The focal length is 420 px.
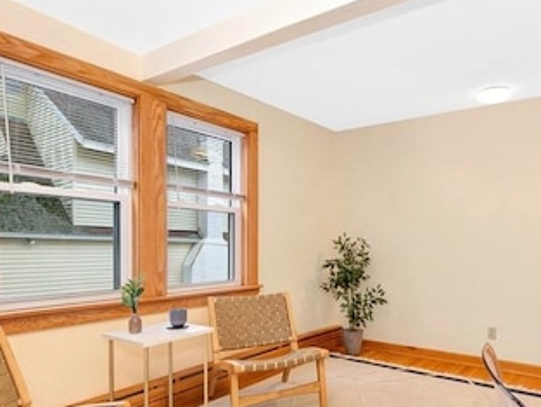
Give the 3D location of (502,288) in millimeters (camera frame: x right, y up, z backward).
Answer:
(2104, -767, -3483)

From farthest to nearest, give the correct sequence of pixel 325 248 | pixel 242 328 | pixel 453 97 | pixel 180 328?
pixel 325 248, pixel 453 97, pixel 242 328, pixel 180 328

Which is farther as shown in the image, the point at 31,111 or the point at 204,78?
the point at 204,78

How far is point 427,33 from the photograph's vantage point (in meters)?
2.59

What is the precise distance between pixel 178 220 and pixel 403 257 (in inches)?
89.7

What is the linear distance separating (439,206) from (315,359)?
2107 mm

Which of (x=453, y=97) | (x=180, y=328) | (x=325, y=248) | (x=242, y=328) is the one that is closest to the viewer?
(x=180, y=328)

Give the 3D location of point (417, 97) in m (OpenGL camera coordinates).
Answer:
(1.31, 0.90, -3.69)

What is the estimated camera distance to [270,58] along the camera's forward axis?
10.0ft

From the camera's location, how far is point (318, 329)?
4.20m

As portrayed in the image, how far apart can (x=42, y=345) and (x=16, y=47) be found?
1.57m

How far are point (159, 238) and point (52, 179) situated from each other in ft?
2.32

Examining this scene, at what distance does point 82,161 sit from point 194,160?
873mm

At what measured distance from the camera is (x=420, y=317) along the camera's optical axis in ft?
13.1

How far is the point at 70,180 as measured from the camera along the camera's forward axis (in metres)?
2.73

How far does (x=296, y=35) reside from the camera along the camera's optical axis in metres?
2.31

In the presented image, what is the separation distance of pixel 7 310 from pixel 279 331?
173 centimetres

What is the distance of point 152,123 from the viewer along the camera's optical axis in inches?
121

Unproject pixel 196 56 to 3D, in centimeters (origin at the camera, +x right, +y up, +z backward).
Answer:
(-41, 84, -270)

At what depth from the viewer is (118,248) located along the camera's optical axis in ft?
9.57

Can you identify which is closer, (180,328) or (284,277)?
(180,328)

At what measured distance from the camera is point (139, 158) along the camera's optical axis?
2.98 m

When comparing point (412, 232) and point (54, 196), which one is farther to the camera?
point (412, 232)
